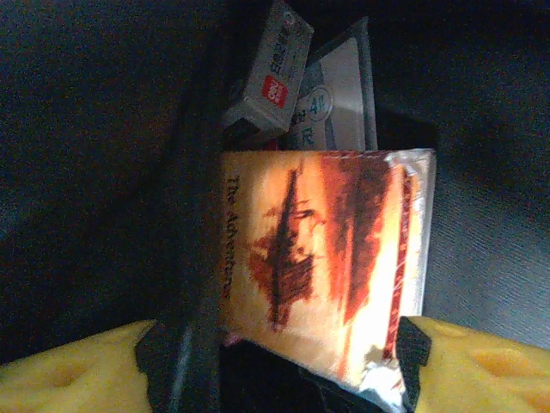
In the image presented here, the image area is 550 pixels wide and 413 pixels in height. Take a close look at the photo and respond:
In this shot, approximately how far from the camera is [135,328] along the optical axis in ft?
0.28

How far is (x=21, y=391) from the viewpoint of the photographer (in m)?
0.06

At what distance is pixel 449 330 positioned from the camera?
8.0cm

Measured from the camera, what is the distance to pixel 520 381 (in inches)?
2.35

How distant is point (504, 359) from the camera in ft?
0.23

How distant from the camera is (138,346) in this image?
0.08 metres

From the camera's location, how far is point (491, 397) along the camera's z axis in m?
0.06

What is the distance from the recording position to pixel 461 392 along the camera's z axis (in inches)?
2.50

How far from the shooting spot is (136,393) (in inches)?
2.98
